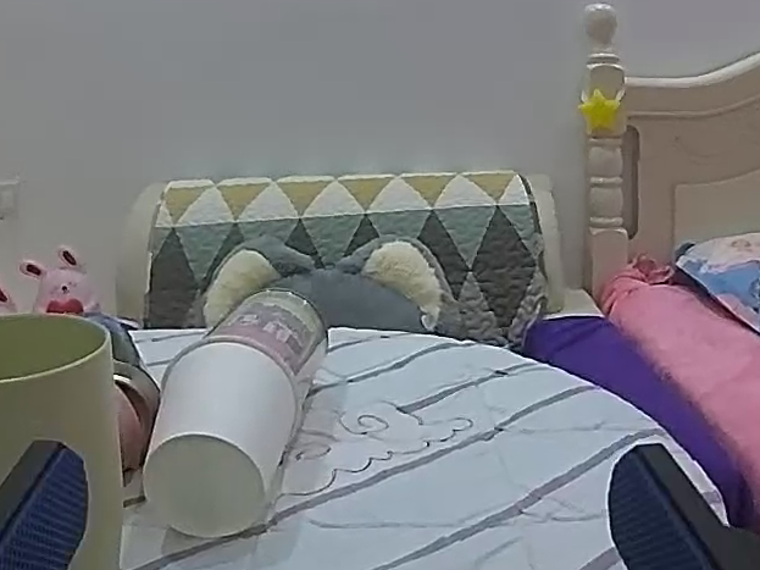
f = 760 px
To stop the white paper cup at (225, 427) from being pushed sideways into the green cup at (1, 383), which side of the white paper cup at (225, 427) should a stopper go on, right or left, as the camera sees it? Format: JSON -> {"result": "left"}
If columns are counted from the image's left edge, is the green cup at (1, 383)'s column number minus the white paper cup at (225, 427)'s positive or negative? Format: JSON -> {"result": "negative"}
